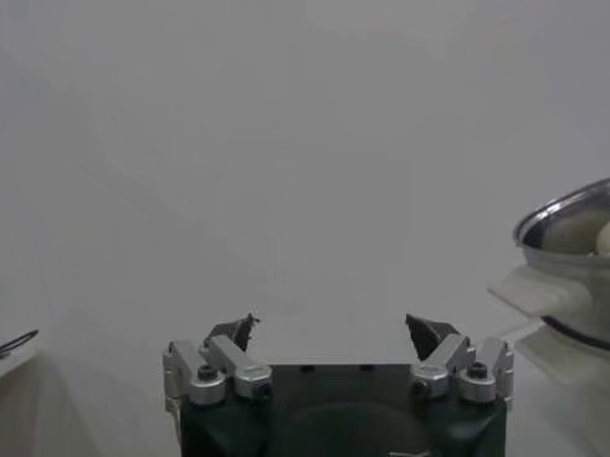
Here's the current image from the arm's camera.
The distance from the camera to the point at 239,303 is 0.619 metres.
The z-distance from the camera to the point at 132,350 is 0.627 metres.
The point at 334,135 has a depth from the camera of 0.584 metres.
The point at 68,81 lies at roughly 0.564 metres from the camera.
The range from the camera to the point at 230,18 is 0.557 metres.
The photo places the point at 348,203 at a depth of 0.600 metres.
